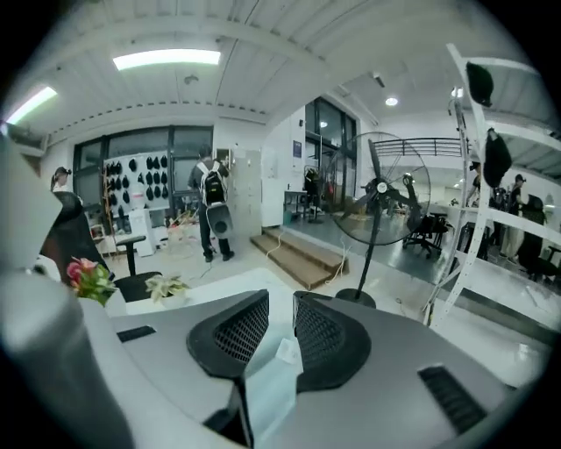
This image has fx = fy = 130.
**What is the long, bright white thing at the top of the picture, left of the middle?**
A ceiling light

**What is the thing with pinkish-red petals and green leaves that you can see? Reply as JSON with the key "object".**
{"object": "flowering plant"}

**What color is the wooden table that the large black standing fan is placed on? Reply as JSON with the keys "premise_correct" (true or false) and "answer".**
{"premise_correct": false, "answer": "The fan is not on a wooden table; it stands on the floor on its own round base."}

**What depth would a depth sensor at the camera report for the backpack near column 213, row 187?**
1.52 m.

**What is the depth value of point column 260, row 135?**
2.72 m.

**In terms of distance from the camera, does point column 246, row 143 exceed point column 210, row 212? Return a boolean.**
True

